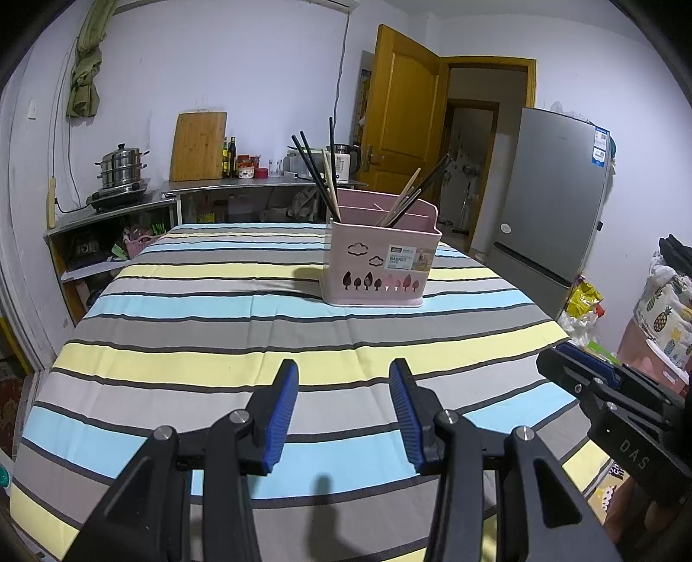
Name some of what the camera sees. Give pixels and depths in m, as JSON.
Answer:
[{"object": "striped tablecloth", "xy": [208, 303], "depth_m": 0.309}]

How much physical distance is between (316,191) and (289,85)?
31.83 inches

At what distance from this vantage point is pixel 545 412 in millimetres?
209

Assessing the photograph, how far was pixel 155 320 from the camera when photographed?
26.4 centimetres

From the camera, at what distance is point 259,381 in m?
0.222

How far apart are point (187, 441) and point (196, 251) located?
448mm

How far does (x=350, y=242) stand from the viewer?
313mm

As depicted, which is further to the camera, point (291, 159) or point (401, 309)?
point (291, 159)

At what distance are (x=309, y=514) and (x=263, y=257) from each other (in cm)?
39.7

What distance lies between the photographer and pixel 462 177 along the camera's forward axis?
11.848 feet

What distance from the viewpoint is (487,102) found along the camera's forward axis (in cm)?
217.3

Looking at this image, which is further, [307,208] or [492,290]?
[307,208]

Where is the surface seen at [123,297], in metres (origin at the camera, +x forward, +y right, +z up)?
(0.284, -0.312, -0.001)

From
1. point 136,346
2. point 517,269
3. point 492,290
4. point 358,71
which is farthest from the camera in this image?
point 358,71

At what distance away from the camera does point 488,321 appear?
1.157ft

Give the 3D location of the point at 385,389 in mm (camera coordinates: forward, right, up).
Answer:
(236, 40, -86)

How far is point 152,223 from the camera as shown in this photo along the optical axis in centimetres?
100.8

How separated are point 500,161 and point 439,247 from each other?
9.050ft
